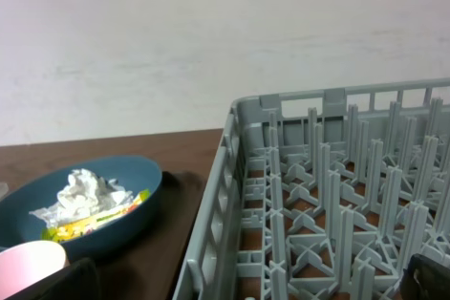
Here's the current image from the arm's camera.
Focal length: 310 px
> To turn away from the pink cup at column 34, row 259, should the wrist camera pan left or right?
right
> After giving the photo a quarter turn to the left, is the gripper above or below the pink cup at column 34, row 259?
above
